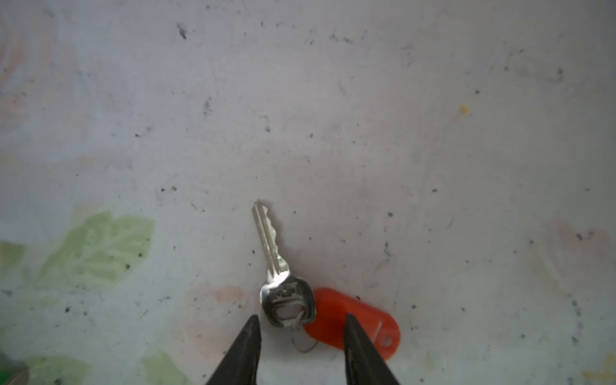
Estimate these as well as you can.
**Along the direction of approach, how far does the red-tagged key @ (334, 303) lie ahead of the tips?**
Approx. 0.7 cm.

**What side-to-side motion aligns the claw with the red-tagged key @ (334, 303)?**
Right: 1.6 cm.

